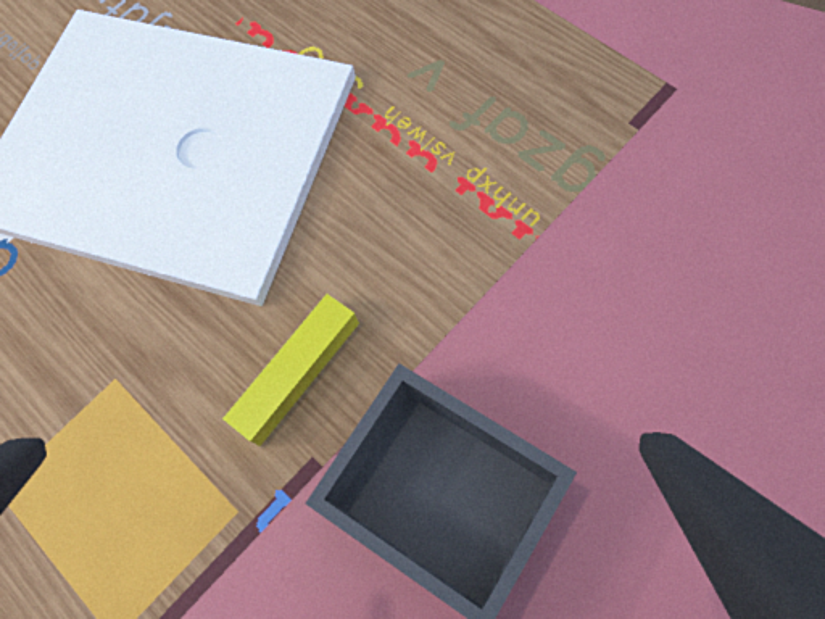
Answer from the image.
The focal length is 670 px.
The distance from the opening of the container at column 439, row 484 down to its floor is 2.7 centimeters.
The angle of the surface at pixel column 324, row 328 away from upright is 90°.
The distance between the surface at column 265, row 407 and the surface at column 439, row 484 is 8.1 centimeters.
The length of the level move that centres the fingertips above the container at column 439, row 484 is 1.2 centimeters.
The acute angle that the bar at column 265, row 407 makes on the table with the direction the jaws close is 52°.
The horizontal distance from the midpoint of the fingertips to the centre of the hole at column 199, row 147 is 21.2 centimeters.
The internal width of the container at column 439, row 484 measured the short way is 5.5 centimeters.
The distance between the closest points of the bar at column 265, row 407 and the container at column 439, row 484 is 3.5 centimeters.
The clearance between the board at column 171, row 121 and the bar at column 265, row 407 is 2.8 centimeters.
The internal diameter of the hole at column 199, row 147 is 2.4 centimeters.
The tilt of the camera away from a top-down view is 21°.
